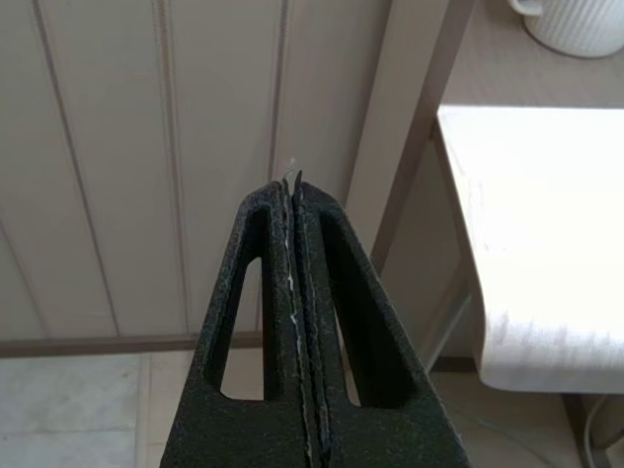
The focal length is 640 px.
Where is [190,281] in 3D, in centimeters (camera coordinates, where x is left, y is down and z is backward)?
(20.7, 8.0, -106.4)

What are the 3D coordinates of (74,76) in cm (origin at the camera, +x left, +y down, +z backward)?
(26.9, -17.9, -69.9)

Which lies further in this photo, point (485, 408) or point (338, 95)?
point (485, 408)

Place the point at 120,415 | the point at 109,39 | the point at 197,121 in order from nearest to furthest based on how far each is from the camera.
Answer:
1. the point at 109,39
2. the point at 197,121
3. the point at 120,415

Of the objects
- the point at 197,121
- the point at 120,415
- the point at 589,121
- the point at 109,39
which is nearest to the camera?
the point at 589,121

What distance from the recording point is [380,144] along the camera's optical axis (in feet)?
2.221

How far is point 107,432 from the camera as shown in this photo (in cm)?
110.0

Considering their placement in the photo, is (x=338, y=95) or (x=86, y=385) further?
(x=86, y=385)

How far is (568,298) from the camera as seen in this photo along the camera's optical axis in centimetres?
43.2

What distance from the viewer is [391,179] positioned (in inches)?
24.17

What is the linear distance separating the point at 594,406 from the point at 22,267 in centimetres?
100.9

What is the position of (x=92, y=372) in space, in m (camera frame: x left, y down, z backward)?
(0.411, 0.259, -1.160)

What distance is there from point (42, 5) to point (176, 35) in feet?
0.456

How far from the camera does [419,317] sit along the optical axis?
1.082 meters

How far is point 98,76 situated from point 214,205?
26.8cm

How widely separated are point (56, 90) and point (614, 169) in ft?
1.867

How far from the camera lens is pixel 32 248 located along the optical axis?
95.9 centimetres

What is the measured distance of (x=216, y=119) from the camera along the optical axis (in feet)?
2.553

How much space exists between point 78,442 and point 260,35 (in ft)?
2.583

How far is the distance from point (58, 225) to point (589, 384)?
0.736 m

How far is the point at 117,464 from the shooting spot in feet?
3.510

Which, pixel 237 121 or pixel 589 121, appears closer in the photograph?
pixel 589 121

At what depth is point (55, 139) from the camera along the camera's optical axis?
776mm
